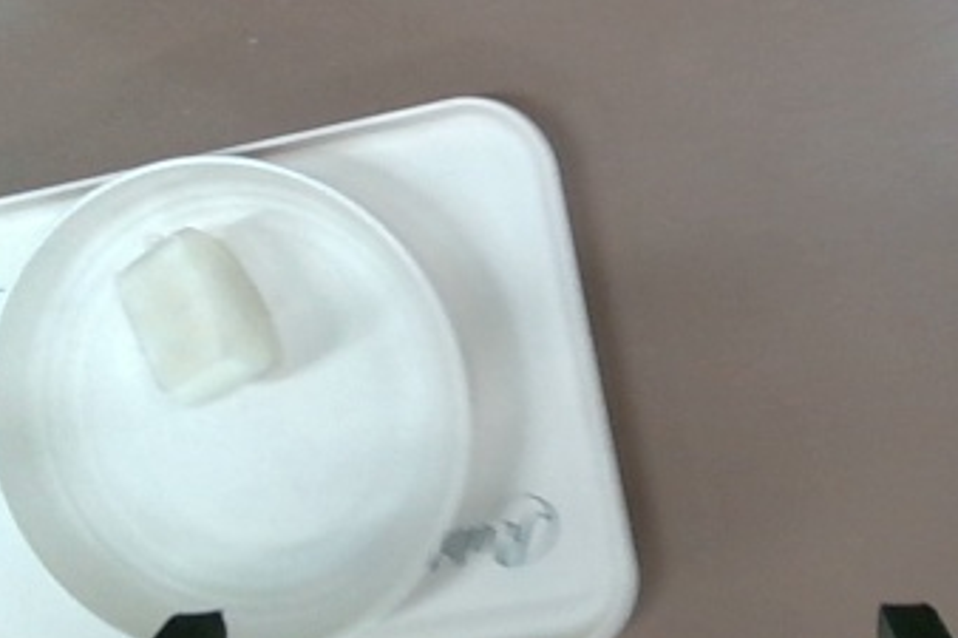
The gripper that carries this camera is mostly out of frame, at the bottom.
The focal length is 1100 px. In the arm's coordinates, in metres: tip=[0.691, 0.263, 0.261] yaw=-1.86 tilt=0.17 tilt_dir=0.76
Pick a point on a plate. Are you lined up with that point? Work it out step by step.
Plate: at (290, 506)
Going straight down, the gripper lands at: (696, 362)
Gap right in the picture ≈ -0.164 m
Gap up in the picture ≈ -0.058 m
Picture right, in the arm's axes = (cos(yaw), sin(yaw)) = (cos(-1.86), sin(-1.86)) = (-0.285, -0.958)
Picture up, in the arm's axes = (-sin(yaw), cos(yaw)) = (0.958, -0.285)
Move = gap right × picture right + gap up × picture up = -0.164 × (-0.285, -0.958) + (-0.058) × (0.958, -0.285) = (-0.009, 0.174) m
Goal = tip + move = (0.691, 0.263) + (-0.009, 0.174) = (0.682, 0.437) m
Distance to move = √((-0.009)² + 0.174²) = 0.174 m
Lined up (within 0.02 m)? 0.174 ≥ 0.02, so no
